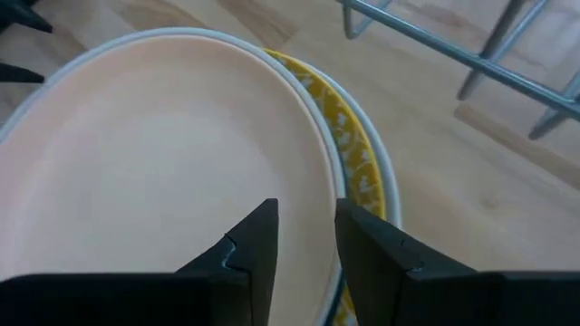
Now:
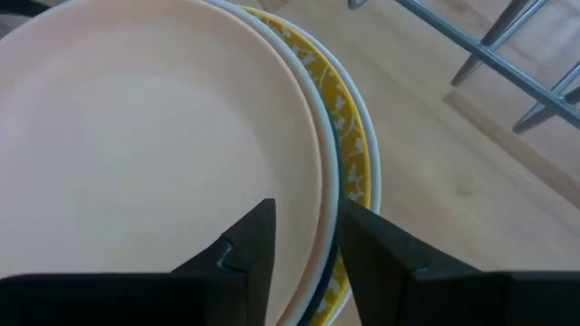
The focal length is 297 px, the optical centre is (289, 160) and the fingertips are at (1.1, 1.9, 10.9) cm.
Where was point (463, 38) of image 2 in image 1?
[461, 54]
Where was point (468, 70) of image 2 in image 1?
[472, 83]
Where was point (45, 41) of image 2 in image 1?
[72, 97]
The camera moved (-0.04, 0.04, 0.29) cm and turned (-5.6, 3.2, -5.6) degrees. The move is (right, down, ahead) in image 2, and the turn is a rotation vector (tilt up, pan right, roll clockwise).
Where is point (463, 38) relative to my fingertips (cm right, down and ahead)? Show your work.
Same point in image 1: (461, 54)
Lens distortion: small
Corrected for the turn = (461, 54) rotated by (5.6, -3.2, 5.6) degrees = (456, 41)
Shift in x = 456 - 463 = -7 px, too small to triangulate
Depth ≈ 10.9 cm
Right of the camera = (x - centre x) × depth / focal length = (463 - 289) × 10.9 / 297 = 6.4 cm
Down from the camera = (y - centre y) × depth / focal length = (38 - 160) × 10.9 / 297 = -4.5 cm
From the fingertips = (right, down, depth) - fingertips = (6.4, -4.5, 10.9) - (1.1, 1.9, 10.9) = (5.3, -6.4, 0.0) cm
Between the fingers? no
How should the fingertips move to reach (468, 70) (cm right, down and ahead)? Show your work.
Same point in image 1: (472, 83)
Lens distortion: small
Corrected for the turn = (472, 83) rotated by (5.6, -3.2, 5.6) degrees = (462, 72)
Shift in x = 462 - 468 = -6 px, too small to triangulate
Depth ≈ 18.4 cm
Right of the camera ≈ 11.2 cm
Down from the camera ≈ -5.7 cm
From the fingertips = (right, down, depth) - fingertips = (11.2, -5.7, 18.4) - (1.1, 1.9, 10.9) = (10.1, -7.6, 7.5) cm
Between the fingers? no
